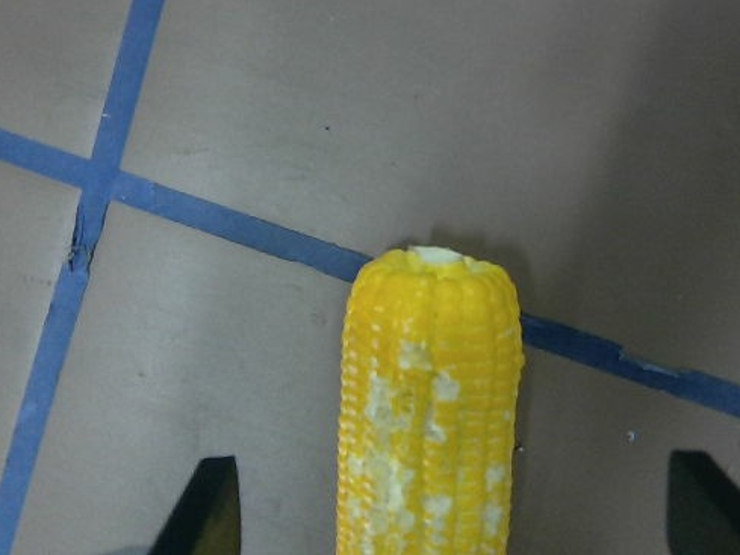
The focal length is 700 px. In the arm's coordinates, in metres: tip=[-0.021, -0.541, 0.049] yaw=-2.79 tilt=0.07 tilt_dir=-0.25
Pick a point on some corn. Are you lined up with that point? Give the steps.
Corn: pixel (429, 412)
Spot straight below the gripper: (446, 436)
Offset right in the picture ~ -0.004 m
Offset up in the picture ~ 0.006 m
Picture right, in the arm's axes = (cos(yaw), sin(yaw)) = (cos(-2.79), sin(-2.79)) = (-0.939, -0.344)
Picture up, in the arm's axes = (-sin(yaw), cos(yaw)) = (0.344, -0.939)
Move = offset right * picture right + offset up * picture up = -0.004 * (-0.939, -0.344) + 0.006 * (0.344, -0.939) = (0.006, -0.004) m
Goal = tip + move = (-0.021, -0.541) + (0.006, -0.004) = (-0.015, -0.545) m
Distance to move = sqrt(0.006**2 + (-0.004)**2) = 0.007 m
Lined up (within 0.02 m)? 0.007 < 0.02, so yes
